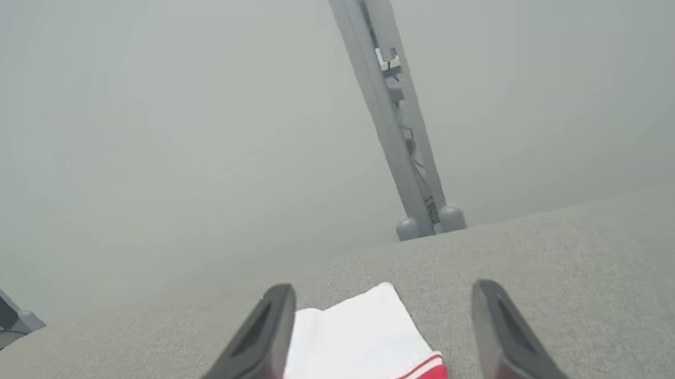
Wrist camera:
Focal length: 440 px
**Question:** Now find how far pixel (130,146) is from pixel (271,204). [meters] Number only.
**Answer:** 0.252

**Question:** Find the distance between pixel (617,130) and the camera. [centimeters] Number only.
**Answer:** 59.4

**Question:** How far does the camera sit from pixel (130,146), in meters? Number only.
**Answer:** 0.769

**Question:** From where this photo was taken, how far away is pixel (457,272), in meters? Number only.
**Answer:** 0.366

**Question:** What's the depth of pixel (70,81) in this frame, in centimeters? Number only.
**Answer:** 73.0

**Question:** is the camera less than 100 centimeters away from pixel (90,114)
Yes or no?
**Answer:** Yes.

